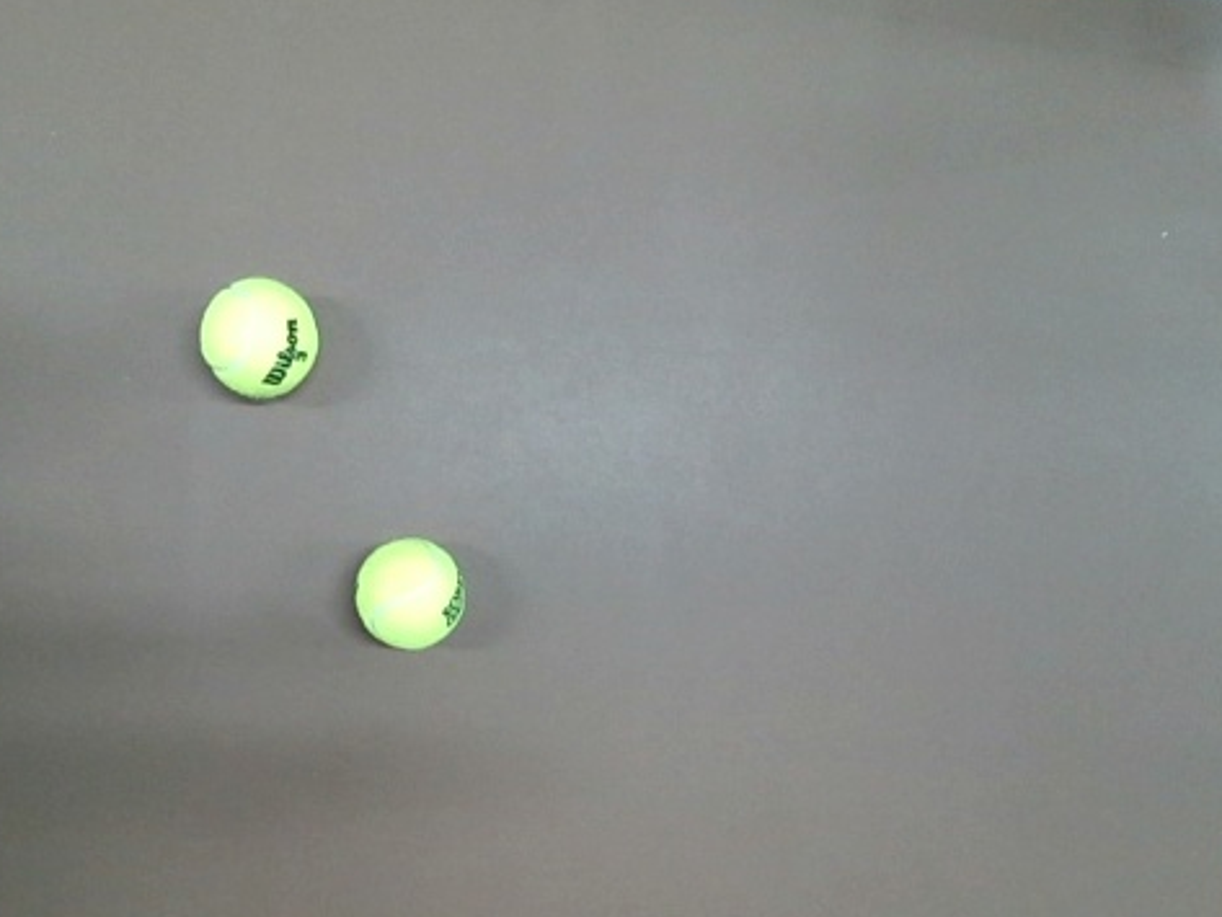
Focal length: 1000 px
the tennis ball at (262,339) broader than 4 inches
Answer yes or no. No
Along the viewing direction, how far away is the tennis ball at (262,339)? 56.8 centimetres, roughly.
